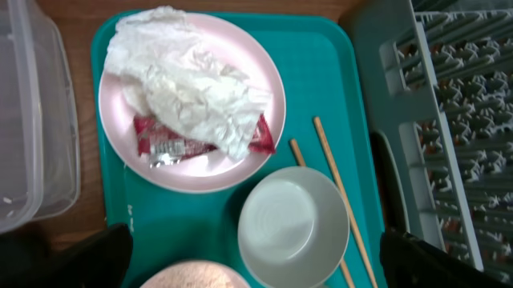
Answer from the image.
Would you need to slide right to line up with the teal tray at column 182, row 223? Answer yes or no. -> No.
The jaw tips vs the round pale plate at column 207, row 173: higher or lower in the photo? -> Lower.
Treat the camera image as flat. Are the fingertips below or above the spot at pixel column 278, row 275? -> Above.
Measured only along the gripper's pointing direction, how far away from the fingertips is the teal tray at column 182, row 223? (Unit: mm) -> 134 millimeters.
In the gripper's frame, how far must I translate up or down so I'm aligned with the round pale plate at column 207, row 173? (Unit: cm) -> Down 7.7 centimeters.
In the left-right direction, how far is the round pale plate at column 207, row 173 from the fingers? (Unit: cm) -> Left 5.3 centimeters.
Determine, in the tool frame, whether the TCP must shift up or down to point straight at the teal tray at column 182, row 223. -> Down.
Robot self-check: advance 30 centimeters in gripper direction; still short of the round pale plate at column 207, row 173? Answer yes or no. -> No.
